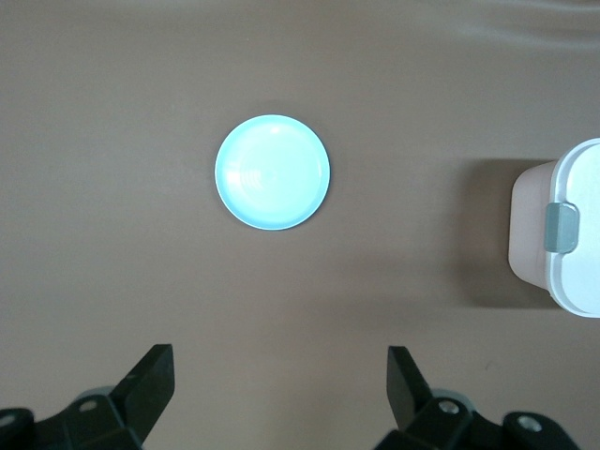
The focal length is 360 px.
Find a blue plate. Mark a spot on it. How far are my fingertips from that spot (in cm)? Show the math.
Where the fingertips would meet: at (280, 366), depth ≈ 16.4 cm
Blue plate: at (273, 172), depth ≈ 59.8 cm
Ahead = object depth − fingertip depth = 59.8 − 16.4 = 43.4 cm
Right of the fingertips ≈ -3.9 cm
Down from the fingertips ≈ -15.4 cm
Total distance = √(ahead² + right² + down²) = √(43.4² + (-3.9)² + (-15.4)²) = 46.2 cm
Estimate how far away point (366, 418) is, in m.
0.637
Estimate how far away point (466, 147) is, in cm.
61.5
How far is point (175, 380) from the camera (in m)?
0.622
